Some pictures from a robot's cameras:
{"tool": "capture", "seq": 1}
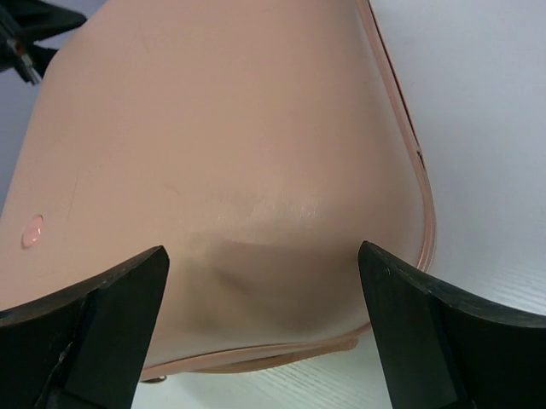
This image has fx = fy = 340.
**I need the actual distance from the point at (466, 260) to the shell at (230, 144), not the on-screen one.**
About 247 mm.

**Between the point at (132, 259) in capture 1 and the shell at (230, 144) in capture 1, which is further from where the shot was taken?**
The shell at (230, 144) in capture 1.

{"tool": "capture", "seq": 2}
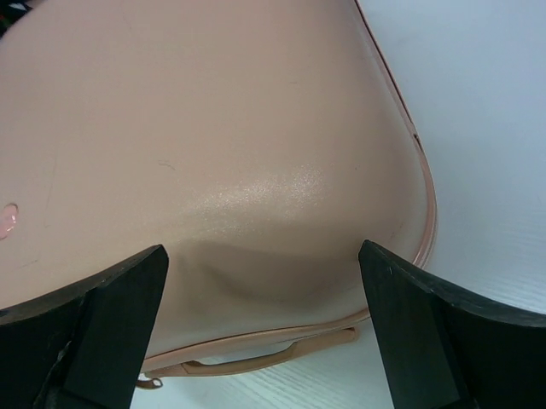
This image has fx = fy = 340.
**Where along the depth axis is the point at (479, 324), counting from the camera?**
About 64 mm.

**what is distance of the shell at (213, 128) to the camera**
About 188 mm.

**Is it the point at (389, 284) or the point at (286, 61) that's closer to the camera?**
The point at (389, 284).

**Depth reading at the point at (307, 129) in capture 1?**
About 171 mm.

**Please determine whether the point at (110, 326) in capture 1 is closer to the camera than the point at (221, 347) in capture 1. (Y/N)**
Y.

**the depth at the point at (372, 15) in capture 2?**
About 467 mm.

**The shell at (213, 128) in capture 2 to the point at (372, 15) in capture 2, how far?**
About 404 mm.

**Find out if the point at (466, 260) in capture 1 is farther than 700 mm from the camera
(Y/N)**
N.

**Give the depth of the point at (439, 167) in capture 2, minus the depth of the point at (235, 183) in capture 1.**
162 mm.

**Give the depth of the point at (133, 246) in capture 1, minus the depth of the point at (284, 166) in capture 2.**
38 mm.

